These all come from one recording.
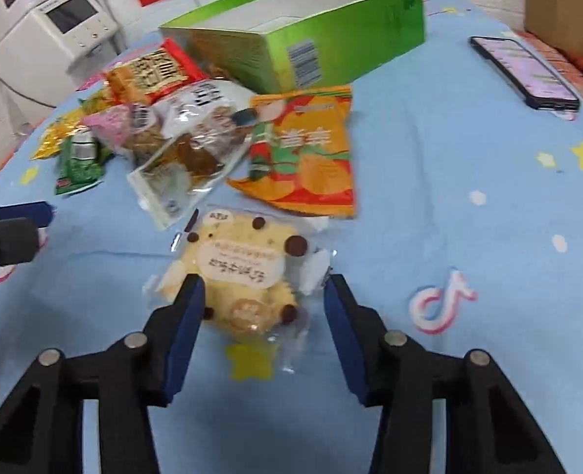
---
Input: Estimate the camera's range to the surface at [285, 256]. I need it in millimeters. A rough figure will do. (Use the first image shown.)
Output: The camera is 120 millimeters from the surface at [285, 256].
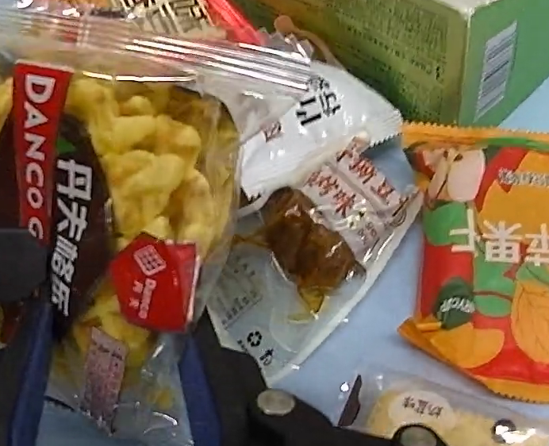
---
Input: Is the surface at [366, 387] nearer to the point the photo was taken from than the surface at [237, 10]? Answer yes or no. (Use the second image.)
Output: yes
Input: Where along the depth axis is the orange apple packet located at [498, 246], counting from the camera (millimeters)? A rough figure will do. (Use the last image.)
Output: 158 millimeters.
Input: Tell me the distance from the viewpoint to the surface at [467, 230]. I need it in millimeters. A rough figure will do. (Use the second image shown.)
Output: 159 millimeters or so.
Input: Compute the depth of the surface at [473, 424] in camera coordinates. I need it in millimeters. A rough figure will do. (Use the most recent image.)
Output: 127 millimeters from the camera.
